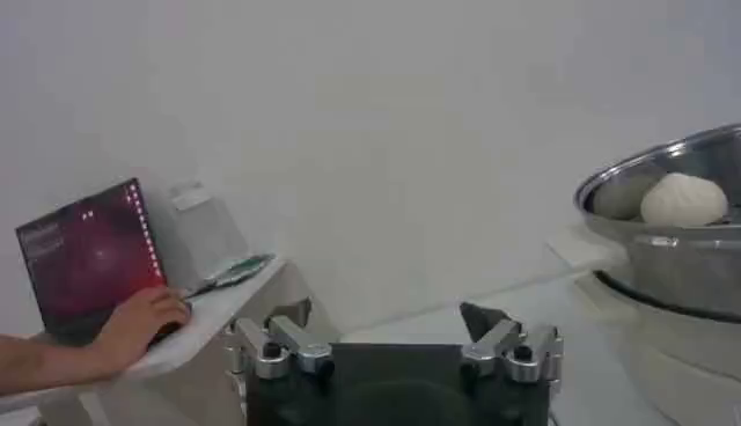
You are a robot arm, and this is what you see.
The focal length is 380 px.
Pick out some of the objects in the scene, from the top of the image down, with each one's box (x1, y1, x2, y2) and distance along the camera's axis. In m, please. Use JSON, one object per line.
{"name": "metal steamer pot", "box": [574, 124, 741, 323], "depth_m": 0.274}
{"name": "white steamed bun", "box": [640, 172, 728, 227], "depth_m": 0.402}
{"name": "black laptop", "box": [16, 178, 167, 346], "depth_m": 0.823}

